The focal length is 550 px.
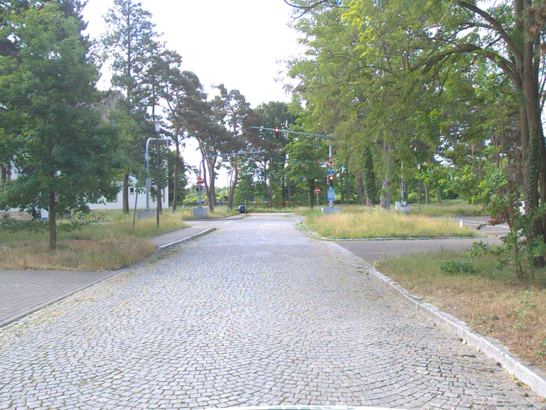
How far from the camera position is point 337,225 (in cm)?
2594

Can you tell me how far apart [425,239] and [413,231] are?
992mm

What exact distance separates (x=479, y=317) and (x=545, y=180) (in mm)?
6307

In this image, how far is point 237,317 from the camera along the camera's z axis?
7604 millimetres

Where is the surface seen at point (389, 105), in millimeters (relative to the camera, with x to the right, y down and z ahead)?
(2996, -2431, 14084)

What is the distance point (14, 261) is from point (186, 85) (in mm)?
47794

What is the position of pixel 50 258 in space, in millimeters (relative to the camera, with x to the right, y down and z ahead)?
(-5914, 1352, 14758)

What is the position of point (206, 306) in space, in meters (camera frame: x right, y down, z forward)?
(-1.01, 1.47, 8.42)

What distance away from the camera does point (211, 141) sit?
67380 millimetres

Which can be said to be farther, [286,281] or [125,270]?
[125,270]

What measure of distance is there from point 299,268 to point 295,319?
5.87 metres

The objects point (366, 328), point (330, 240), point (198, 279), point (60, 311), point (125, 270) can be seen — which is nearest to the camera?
point (366, 328)

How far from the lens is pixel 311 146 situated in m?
70.9

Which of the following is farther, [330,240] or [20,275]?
[330,240]

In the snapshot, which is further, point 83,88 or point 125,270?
point 83,88

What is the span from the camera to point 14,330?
24.8 ft

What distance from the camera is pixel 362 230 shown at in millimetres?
24175

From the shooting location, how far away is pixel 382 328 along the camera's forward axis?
22.0ft

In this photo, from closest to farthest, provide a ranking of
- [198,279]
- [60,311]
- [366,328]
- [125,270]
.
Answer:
[366,328] → [60,311] → [198,279] → [125,270]

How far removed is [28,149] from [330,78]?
28.0 ft

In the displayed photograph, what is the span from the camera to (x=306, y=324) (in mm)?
7240

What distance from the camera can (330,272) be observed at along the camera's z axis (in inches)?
491

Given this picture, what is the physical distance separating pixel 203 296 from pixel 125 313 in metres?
1.59
